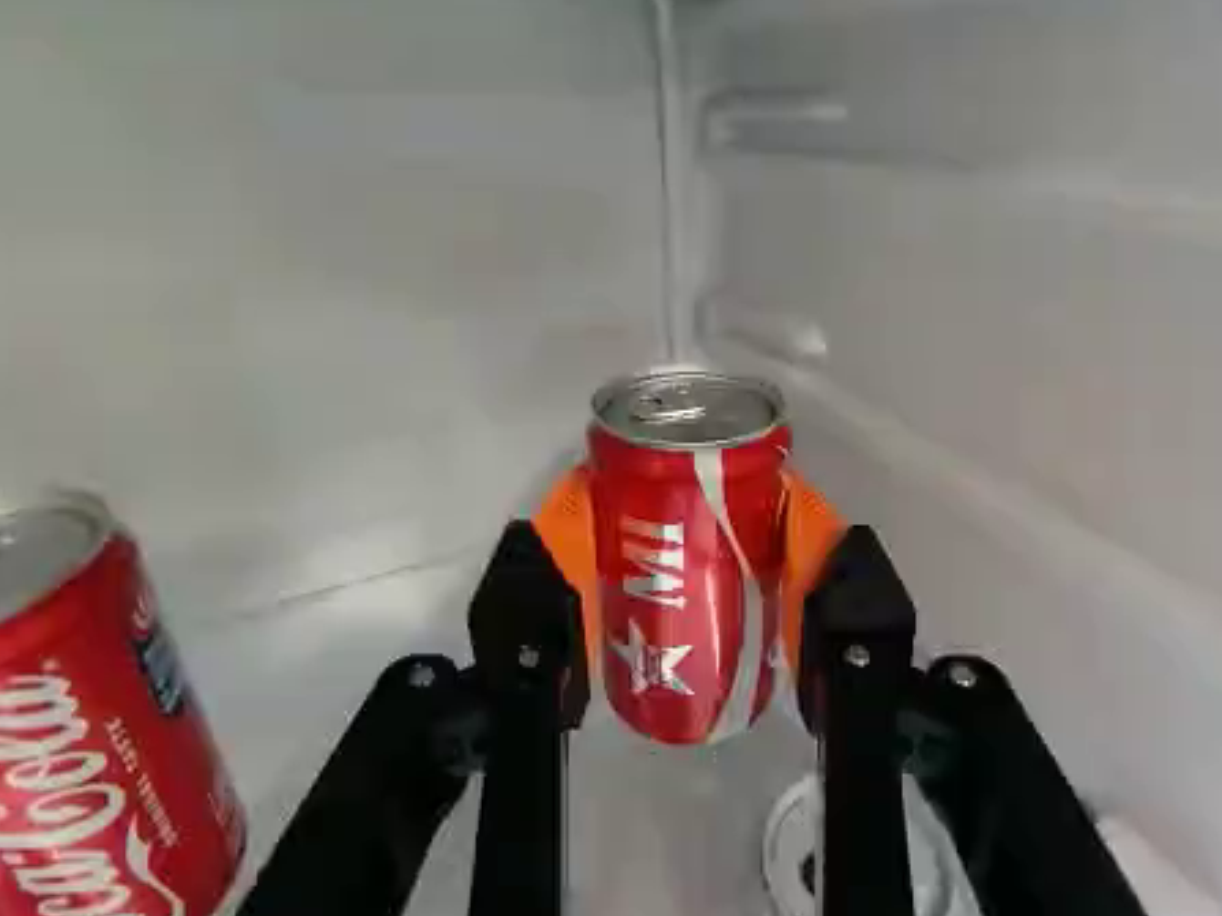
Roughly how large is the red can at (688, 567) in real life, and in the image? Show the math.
Physical span ≈ 8.3 cm
Endpoints: (688, 370), (688, 742)
Span in the image = 742 − 370 = 372 px
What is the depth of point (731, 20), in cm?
26.0
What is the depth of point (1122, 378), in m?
0.152
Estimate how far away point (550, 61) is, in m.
0.267
